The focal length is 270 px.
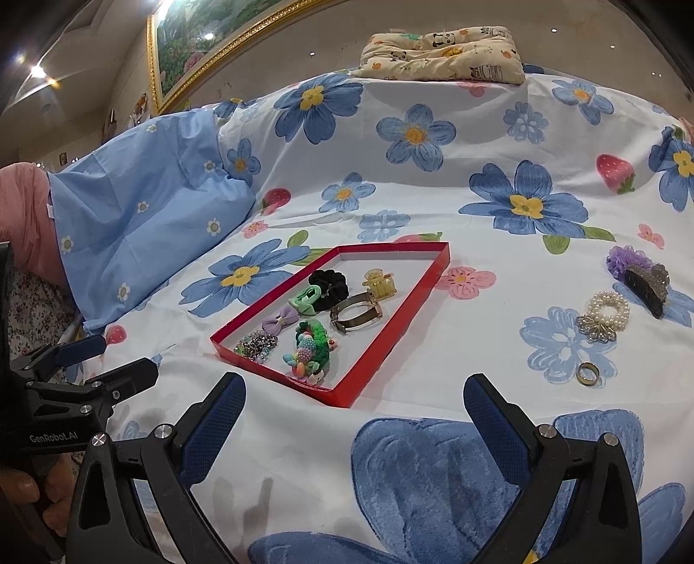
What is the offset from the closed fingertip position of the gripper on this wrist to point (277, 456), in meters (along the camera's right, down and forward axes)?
(-0.052, 0.071, 0.023)

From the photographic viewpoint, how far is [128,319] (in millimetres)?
444

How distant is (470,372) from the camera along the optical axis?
20.2 centimetres

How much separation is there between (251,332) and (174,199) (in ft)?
2.265

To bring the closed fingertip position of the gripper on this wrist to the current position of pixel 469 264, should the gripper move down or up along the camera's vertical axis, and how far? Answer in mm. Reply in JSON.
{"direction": "up", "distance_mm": 84}

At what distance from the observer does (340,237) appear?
55.8 centimetres

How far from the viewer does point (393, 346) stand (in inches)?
9.87

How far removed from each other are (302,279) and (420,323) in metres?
0.226

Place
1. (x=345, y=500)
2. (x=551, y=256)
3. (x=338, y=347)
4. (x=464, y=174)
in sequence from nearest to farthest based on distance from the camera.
1. (x=345, y=500)
2. (x=338, y=347)
3. (x=551, y=256)
4. (x=464, y=174)

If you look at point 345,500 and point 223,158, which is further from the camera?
point 223,158

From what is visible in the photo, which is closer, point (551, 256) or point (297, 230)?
point (551, 256)

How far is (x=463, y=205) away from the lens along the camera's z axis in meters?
0.508

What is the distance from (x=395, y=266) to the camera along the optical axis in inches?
16.04

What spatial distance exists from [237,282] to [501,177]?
2.001 ft

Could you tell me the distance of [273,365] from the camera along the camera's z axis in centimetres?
27.3

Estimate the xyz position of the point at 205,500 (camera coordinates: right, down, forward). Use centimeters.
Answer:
(-10.4, 14.3, 12.6)

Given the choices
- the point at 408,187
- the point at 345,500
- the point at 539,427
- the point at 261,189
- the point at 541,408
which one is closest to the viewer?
the point at 539,427

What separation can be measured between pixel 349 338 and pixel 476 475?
192 mm

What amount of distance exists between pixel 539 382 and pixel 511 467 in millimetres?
148

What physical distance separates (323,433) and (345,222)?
0.505 metres

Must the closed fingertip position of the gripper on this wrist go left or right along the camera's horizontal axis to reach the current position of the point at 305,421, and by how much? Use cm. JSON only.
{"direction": "left", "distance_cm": 3.3}

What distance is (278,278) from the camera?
1.506ft

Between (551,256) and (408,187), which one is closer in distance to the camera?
(551,256)

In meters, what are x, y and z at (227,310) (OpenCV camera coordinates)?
(-0.201, 0.021, 0.395)

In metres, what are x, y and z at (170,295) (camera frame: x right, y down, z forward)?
(-0.416, -0.005, 0.508)

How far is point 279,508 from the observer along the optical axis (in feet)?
0.401

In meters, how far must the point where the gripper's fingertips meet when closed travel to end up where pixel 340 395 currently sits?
0.069
